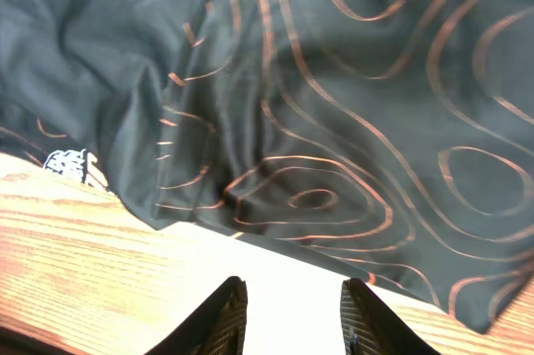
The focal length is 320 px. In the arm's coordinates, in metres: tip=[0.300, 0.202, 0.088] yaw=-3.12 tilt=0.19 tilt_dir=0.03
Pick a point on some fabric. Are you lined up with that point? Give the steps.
Fabric: at (377, 133)
Spot straight below the gripper: (323, 177)
Error right in the image ≈ 0.025 m
Error up in the image ≈ 0.025 m
Image right, in the arm's axes = (cos(yaw), sin(yaw)) = (cos(-3.12), sin(-3.12)) = (-1.000, -0.022)
Image up, in the arm's axes = (-sin(yaw), cos(yaw)) = (0.022, -1.000)
Move = error right * image right + error up * image up = 0.025 * (-1.000, -0.022) + 0.025 * (0.022, -1.000) = (-0.024, -0.026) m
Goal = tip + move = (0.300, 0.202) + (-0.024, -0.026) = (0.276, 0.176) m
Length of the move = sqrt((-0.024)^2 + (-0.026)^2) = 0.035 m
Lined up (within 0.02 m)? 0.035 >= 0.02, so no
